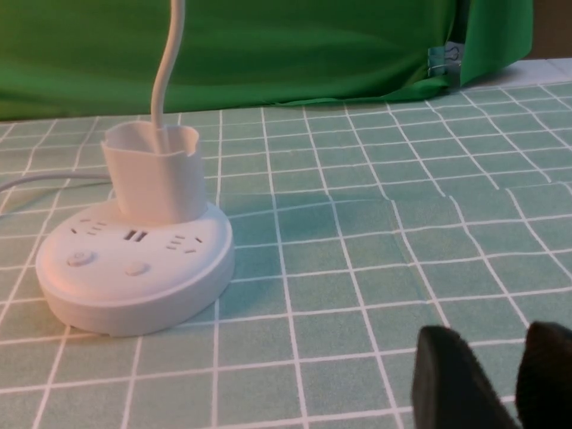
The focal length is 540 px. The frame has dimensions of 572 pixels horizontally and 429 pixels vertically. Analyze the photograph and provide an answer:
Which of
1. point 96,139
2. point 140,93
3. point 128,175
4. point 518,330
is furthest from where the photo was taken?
point 140,93

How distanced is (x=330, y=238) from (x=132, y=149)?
16.3cm

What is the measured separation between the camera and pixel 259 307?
360mm

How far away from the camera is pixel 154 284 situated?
33.9cm

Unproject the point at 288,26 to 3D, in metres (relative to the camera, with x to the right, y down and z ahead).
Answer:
(0.002, -0.209, 0.607)

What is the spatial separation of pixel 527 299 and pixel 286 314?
15.8 centimetres

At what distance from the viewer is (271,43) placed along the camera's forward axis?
0.61 m

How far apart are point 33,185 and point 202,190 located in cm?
21.1

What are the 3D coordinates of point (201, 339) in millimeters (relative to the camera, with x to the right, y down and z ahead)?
(-53, 78, 339)

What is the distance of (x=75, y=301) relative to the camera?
0.34 metres

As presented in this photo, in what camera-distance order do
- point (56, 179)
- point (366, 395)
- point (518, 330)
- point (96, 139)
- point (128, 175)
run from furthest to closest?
point (96, 139)
point (56, 179)
point (128, 175)
point (518, 330)
point (366, 395)

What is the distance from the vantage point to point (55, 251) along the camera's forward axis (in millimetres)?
371

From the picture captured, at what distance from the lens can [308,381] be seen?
309 mm

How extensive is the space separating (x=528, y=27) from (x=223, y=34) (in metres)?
0.37

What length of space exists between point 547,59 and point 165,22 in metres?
0.50

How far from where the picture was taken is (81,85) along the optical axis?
0.63 m

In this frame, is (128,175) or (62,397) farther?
(128,175)

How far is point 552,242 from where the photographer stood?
1.315 feet

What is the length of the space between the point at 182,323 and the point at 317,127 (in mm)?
306

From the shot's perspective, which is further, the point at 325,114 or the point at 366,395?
the point at 325,114

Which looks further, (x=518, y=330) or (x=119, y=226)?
(x=119, y=226)

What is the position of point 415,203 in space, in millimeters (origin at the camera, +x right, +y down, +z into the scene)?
(109, -9, 454)

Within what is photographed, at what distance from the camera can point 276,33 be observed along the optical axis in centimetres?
61.0
